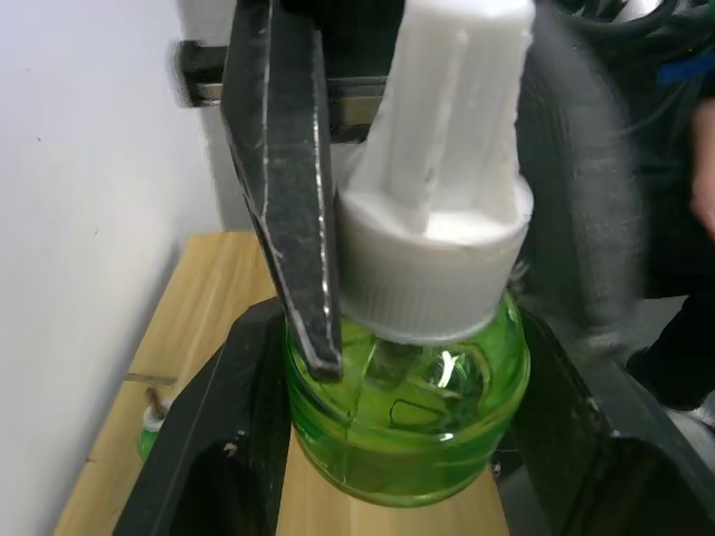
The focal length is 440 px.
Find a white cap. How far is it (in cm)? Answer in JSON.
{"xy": [436, 198], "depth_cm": 5.4}
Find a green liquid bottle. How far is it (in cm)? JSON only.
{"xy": [400, 434], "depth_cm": 6.5}
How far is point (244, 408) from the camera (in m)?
0.060
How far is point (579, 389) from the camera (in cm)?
6.1
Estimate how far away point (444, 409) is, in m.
0.062
